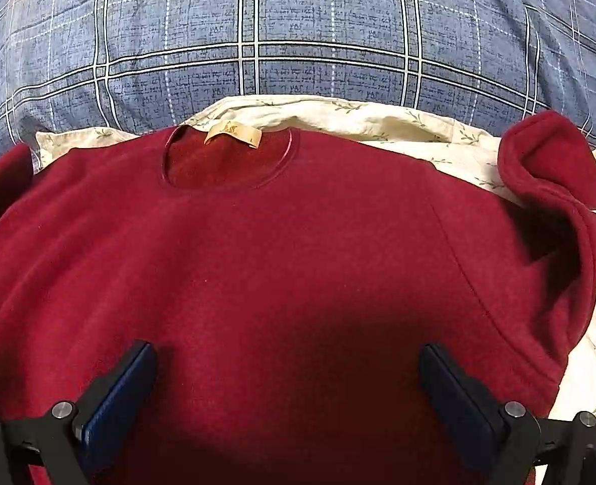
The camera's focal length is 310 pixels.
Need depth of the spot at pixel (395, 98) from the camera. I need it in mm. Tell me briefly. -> Around 269mm.
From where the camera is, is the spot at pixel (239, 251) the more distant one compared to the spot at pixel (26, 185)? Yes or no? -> No
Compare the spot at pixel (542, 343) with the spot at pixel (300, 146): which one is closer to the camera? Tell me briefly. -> The spot at pixel (542, 343) is nearer the lens.
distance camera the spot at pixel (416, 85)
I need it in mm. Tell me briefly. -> Approximately 260mm.
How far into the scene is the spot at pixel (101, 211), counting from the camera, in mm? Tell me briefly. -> About 166mm.
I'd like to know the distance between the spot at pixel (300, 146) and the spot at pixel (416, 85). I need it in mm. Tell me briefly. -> Somewhere around 143mm.
